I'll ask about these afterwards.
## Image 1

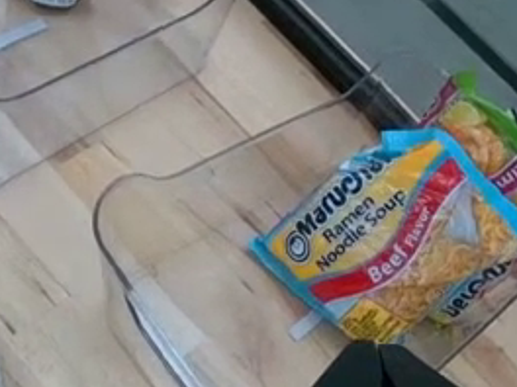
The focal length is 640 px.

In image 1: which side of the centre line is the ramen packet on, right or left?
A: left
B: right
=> B
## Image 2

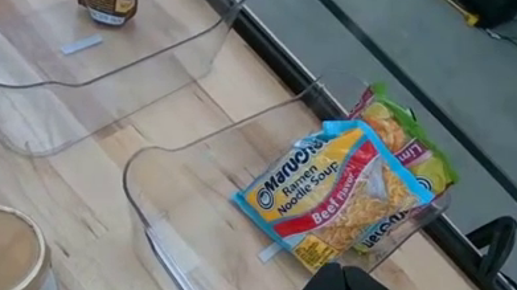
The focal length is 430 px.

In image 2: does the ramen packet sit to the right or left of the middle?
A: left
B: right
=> B
